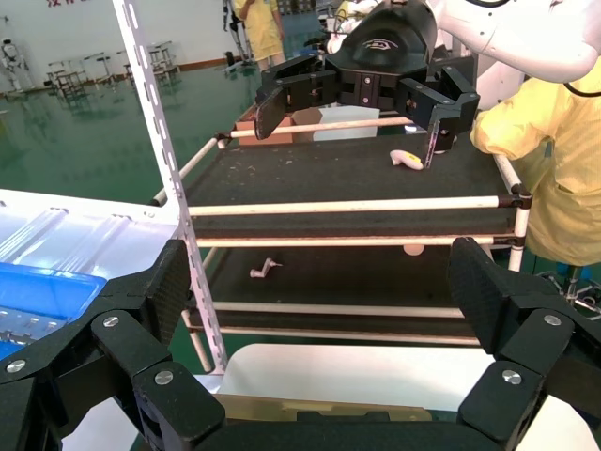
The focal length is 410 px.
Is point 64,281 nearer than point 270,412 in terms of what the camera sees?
Yes

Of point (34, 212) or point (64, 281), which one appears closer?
point (64, 281)

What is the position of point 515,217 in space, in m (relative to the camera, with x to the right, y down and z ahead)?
(0.550, -0.020, 1.054)

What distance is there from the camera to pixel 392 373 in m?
0.746

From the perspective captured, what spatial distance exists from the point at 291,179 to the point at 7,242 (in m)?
0.933

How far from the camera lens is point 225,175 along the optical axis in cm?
151.5

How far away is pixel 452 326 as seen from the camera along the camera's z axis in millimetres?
1341

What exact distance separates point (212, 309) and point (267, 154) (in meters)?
1.001

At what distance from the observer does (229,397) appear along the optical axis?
65.9 centimetres

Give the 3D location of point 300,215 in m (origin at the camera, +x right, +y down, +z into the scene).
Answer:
(-0.002, -0.029, 1.204)

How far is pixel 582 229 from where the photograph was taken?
3.888 ft

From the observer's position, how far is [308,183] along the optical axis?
1.368 meters

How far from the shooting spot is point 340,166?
1465mm

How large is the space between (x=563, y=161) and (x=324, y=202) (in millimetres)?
647

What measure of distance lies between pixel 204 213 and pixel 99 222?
569 mm

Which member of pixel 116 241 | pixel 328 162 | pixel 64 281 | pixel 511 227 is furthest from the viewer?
pixel 328 162

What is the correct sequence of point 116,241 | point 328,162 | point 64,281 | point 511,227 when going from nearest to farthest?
point 64,281, point 116,241, point 511,227, point 328,162

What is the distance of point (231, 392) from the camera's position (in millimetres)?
721

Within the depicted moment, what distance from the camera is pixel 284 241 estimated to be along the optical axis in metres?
1.200

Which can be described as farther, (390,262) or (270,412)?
(390,262)

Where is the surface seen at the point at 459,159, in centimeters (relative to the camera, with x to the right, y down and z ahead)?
(53.3, -22.2, 137.8)

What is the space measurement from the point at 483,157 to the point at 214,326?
105.9 centimetres

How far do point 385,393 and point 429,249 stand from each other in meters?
1.005
